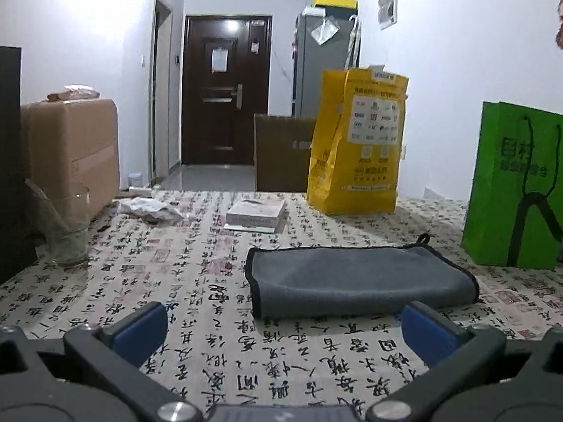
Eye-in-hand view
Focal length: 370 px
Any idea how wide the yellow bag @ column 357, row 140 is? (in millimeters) Around 191mm
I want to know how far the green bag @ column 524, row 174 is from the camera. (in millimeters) Around 499mm
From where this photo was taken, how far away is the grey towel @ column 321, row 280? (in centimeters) Around 44.6cm
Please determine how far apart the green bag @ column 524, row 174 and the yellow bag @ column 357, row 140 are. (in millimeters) Around 329mm
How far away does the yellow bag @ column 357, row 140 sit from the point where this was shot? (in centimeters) Around 70.6cm
